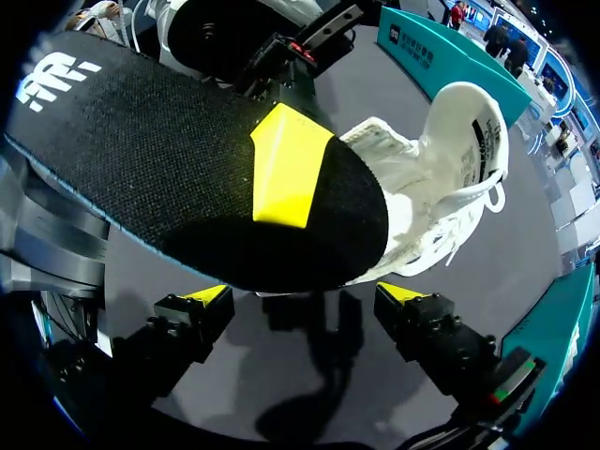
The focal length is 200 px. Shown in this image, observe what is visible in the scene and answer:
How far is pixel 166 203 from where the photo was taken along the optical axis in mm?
45

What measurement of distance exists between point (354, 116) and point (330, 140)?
0.787ft

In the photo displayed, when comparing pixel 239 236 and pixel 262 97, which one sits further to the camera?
pixel 262 97

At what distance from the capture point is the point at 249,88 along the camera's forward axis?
10.1 cm

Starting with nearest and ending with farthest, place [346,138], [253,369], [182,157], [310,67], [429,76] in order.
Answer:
[182,157] → [310,67] → [346,138] → [253,369] → [429,76]

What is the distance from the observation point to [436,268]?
0.184m

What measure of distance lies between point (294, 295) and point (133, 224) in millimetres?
170

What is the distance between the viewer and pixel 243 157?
6.3 cm

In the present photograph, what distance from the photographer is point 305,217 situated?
7.1 centimetres

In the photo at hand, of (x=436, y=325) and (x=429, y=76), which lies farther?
(x=429, y=76)

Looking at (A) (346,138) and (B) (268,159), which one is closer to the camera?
(B) (268,159)

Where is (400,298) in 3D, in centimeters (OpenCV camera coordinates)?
(4.8, 4.1, 8.4)

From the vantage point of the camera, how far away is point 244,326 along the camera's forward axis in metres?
0.174

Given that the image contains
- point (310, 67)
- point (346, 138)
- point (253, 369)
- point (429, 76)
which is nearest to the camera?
point (310, 67)

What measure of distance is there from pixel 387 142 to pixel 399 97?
10.93 inches

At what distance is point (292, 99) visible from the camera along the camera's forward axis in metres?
0.062

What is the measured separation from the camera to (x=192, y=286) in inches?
7.46

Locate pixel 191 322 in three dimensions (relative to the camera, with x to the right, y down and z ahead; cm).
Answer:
(-4.4, 4.2, 6.0)

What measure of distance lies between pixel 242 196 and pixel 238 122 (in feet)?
0.093

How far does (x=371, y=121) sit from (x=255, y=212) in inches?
3.27

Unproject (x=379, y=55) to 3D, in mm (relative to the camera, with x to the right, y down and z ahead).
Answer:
(196, -417, 364)

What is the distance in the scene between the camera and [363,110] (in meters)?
0.274

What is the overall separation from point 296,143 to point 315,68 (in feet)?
0.205
